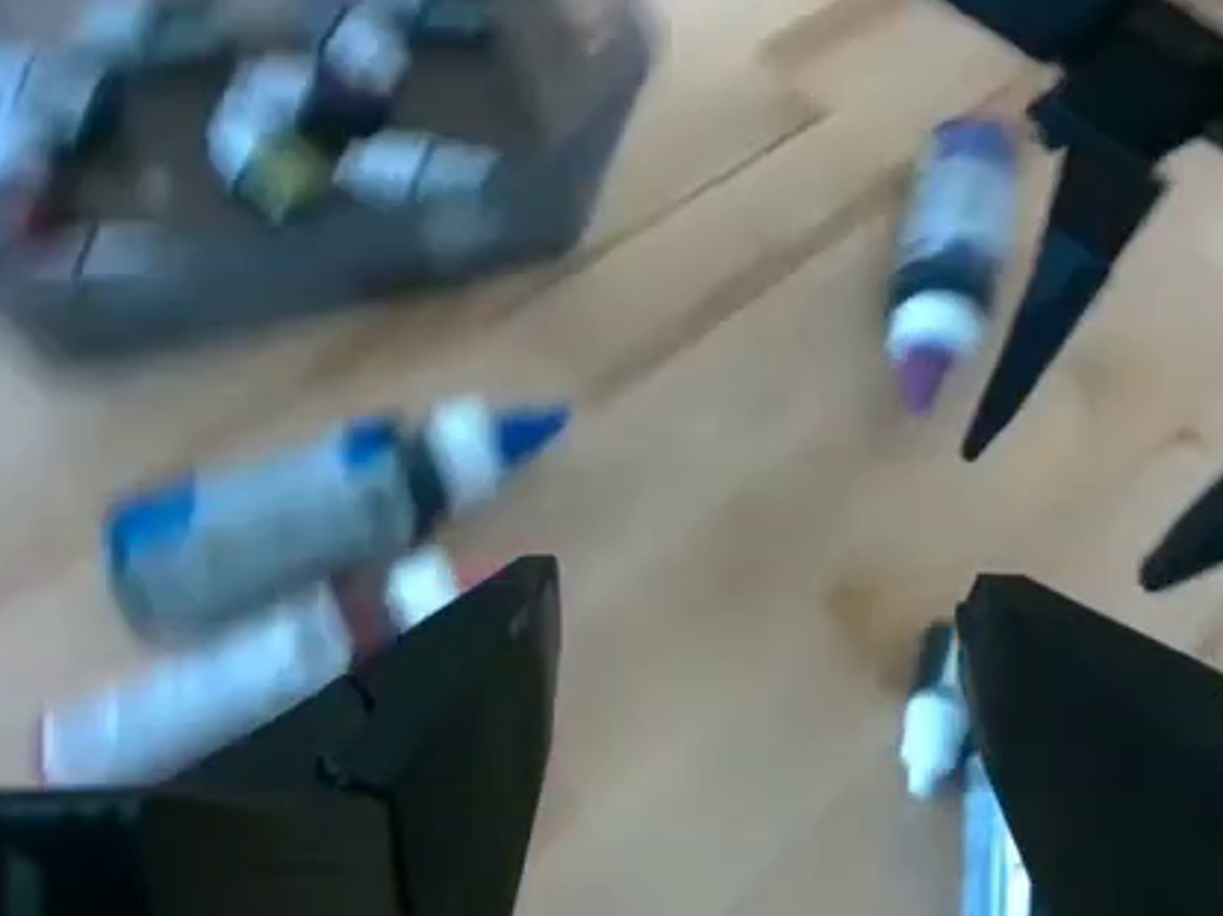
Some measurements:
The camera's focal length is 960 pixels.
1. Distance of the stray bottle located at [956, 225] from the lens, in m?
0.318 m
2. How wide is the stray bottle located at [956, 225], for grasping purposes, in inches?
1.3 in
